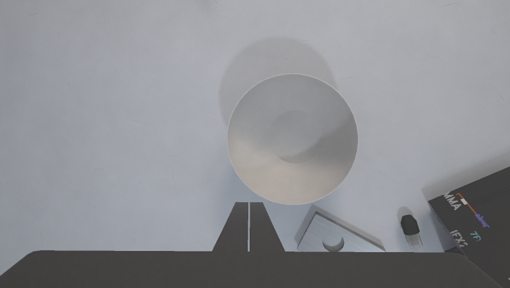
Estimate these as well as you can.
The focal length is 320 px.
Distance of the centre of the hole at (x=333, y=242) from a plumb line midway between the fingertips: 95mm
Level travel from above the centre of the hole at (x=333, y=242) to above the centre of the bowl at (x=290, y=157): 116mm
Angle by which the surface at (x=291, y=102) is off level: 37 degrees
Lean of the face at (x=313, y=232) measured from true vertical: 90 degrees
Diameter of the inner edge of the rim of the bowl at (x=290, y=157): 120mm
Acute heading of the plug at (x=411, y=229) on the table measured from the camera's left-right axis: 72 degrees
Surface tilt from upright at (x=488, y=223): 38 degrees
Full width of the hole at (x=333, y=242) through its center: 22mm
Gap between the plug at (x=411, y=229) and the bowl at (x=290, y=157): 80mm
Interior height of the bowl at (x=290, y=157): 48mm
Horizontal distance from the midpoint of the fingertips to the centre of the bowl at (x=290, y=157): 28mm
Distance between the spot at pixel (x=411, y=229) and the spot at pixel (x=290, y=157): 138mm
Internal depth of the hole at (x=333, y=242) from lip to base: 6mm
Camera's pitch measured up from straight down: 13 degrees
